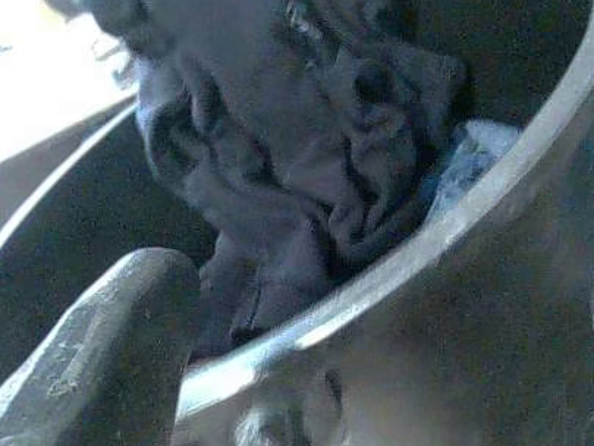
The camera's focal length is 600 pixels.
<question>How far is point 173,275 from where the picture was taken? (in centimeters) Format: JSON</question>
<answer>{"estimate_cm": 10}</answer>
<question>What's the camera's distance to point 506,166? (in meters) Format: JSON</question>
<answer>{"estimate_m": 0.12}</answer>
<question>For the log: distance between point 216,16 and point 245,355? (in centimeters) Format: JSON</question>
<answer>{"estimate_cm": 21}</answer>
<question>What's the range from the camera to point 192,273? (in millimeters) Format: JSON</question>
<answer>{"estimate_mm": 108}</answer>
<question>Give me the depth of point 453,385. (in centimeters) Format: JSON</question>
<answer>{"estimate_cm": 14}</answer>
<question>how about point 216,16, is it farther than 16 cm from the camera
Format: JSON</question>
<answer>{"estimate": true}</answer>
